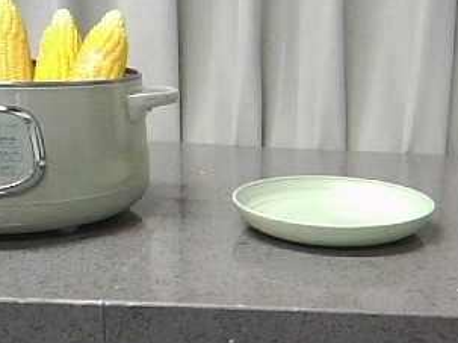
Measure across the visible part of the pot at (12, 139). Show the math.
Real span ≈ 12.4 cm
Edge pixels: (9, 233), (15, 84)
Span in the image = √((15 − 9)² + (233 − 84)²) = 149 px
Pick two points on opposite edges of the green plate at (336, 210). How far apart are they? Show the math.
Real span ≈ 18.0 cm
Edge pixels: (241, 210), (433, 210)
Span in the image = 433 − 241 = 192 px
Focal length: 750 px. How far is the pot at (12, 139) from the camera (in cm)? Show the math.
Distance = focal length × real span ÷ span in the image = 750 × 12.4 ÷ 149 = 62.4 cm
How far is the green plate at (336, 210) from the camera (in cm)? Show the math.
Distance = focal length × real span ÷ span in the image = 750 × 18.0 ÷ 192 = 70.3 cm
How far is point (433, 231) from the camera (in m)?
0.742
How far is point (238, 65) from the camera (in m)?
1.109
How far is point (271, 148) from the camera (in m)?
1.134
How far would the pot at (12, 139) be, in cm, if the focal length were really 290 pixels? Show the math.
Distance = focal length × real span ÷ span in the image = 290 × 12.4 ÷ 149 = 24.1 cm
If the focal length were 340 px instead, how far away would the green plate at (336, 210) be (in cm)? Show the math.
Distance = focal length × real span ÷ span in the image = 340 × 18.0 ÷ 192 = 31.9 cm
